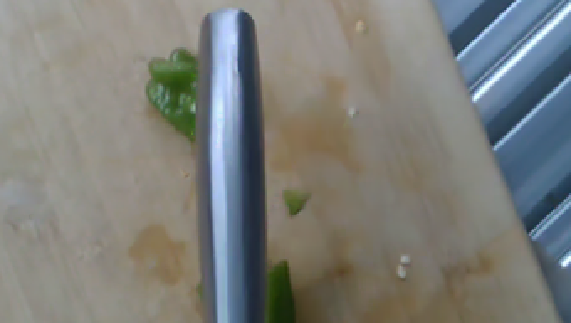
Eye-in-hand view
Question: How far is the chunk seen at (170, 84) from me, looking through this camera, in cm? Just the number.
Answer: 30.1

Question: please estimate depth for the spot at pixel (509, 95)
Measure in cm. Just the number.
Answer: 34.3

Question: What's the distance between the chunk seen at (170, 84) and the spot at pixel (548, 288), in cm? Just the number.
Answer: 17.9

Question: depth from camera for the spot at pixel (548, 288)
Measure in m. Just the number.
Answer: 0.324

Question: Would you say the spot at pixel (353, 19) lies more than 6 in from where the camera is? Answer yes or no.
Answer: Yes.

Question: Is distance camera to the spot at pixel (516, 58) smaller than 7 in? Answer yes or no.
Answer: No.

